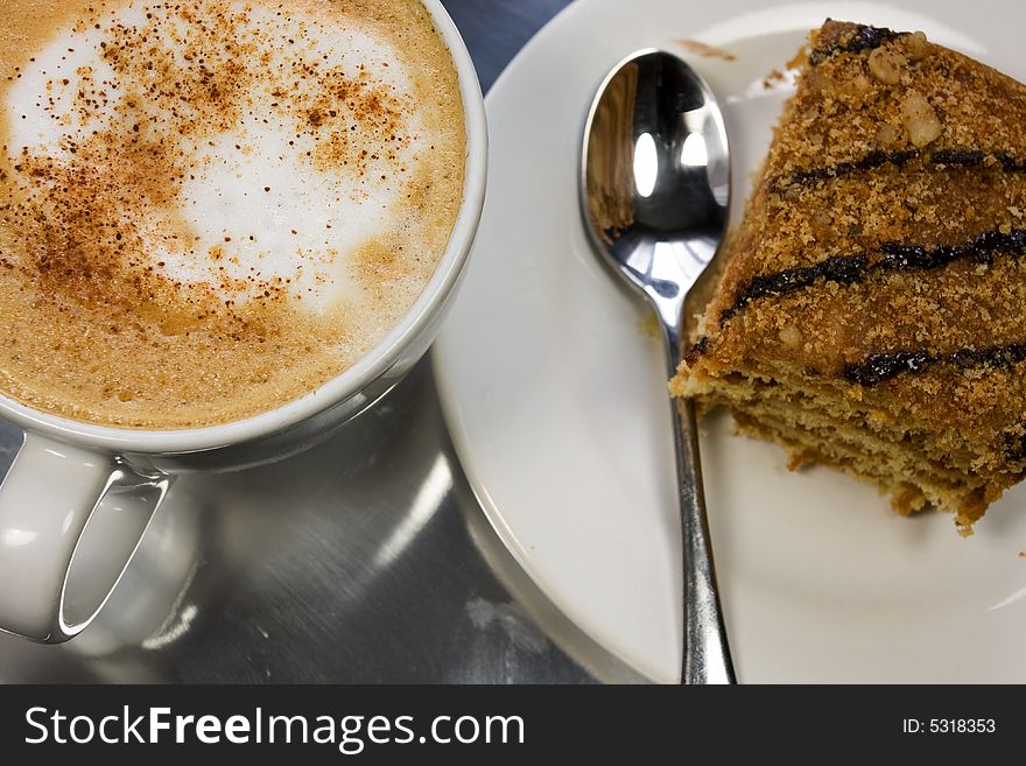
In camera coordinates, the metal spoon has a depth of twenty-eight centimetres.
